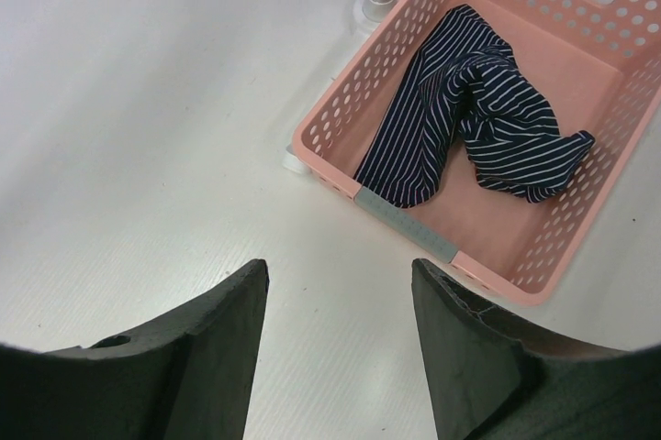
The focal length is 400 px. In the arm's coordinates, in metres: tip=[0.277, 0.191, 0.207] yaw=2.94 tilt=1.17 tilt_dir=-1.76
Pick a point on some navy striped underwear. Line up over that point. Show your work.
Navy striped underwear: pixel (466, 98)
Where the gripper would land: (343, 306)
Offset right in the picture ≈ 0.095 m
Offset up in the picture ≈ 0.152 m
Picture right, in the arm's axes = (cos(yaw), sin(yaw)) = (cos(2.94), sin(2.94)) = (-0.980, 0.200)
Picture up, in the arm's axes = (-sin(yaw), cos(yaw)) = (-0.200, -0.980)
Move = offset right × picture right + offset up × picture up = 0.095 × (-0.980, 0.200) + 0.152 × (-0.200, -0.980) = (-0.123, -0.130) m
Target = tip + move = (0.277, 0.191) + (-0.123, -0.130) = (0.154, 0.061) m
Length of the move = √((-0.123)² + (-0.130)²) = 0.179 m
Lined up before moving (within 0.02 m)? 0.179 ≥ 0.02, so no
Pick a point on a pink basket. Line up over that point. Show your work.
Pink basket: pixel (602, 49)
Where the gripper would land: (343, 306)
Offset right in the picture ≈ 0.252 m
Offset up in the picture ≈ 0.243 m
Picture right, in the arm's axes = (cos(yaw), sin(yaw)) = (cos(2.94), sin(2.94)) = (-0.980, 0.200)
Picture up, in the arm's axes = (-sin(yaw), cos(yaw)) = (-0.200, -0.980)
Move = offset right × picture right + offset up × picture up = 0.252 × (-0.980, 0.200) + 0.243 × (-0.200, -0.980) = (-0.296, -0.188) m
Target = tip + move = (0.277, 0.191) + (-0.296, -0.188) = (-0.019, 0.003) m
Length of the move = √((-0.296)² + (-0.188)²) = 0.351 m
Lined up before moving (within 0.02 m)? 0.351 ≥ 0.02, so no
